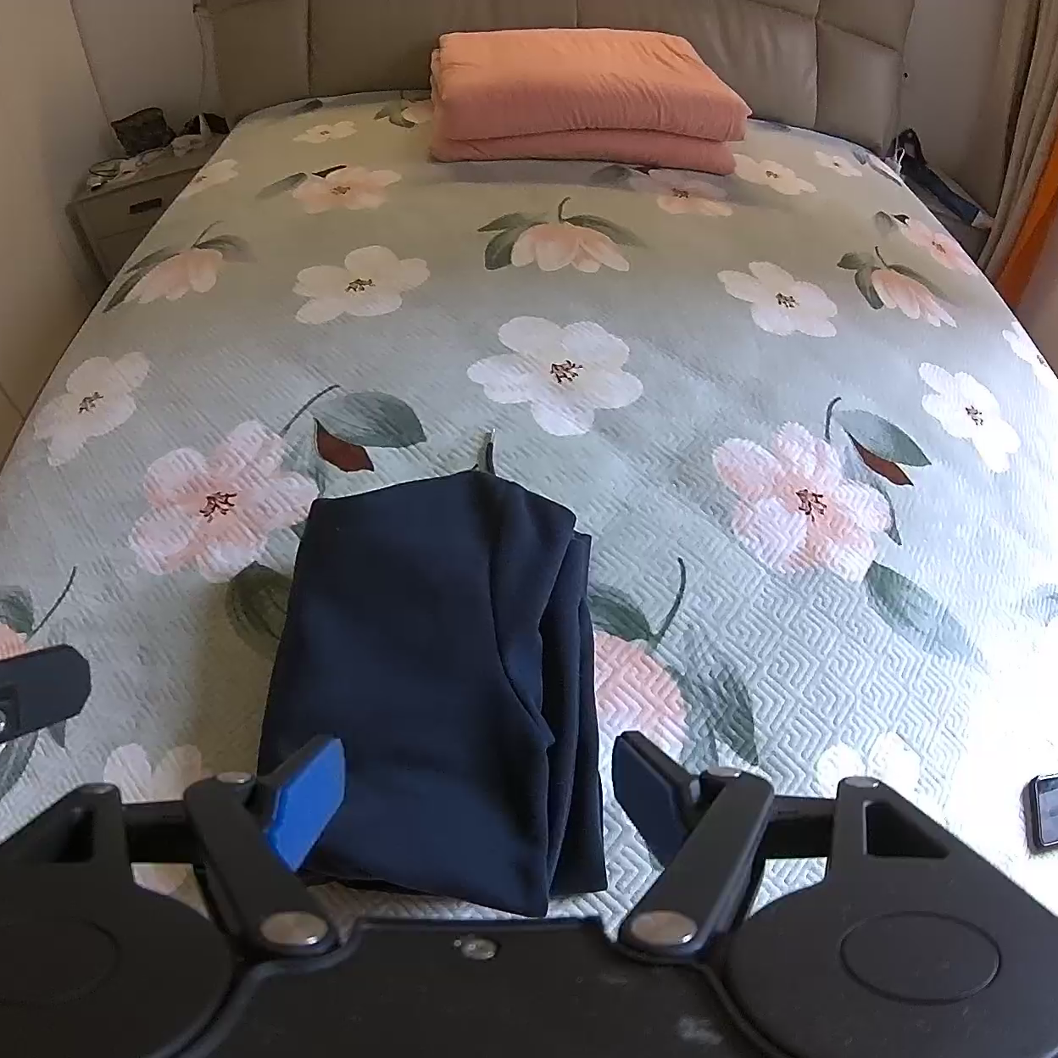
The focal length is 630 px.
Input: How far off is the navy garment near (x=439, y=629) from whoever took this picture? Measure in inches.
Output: 18.0 in.
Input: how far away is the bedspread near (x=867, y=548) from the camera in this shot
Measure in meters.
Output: 0.575 m.
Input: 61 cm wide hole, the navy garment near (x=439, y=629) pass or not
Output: Yes.
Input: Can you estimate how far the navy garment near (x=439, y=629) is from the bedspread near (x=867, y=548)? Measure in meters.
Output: 0.460 m.
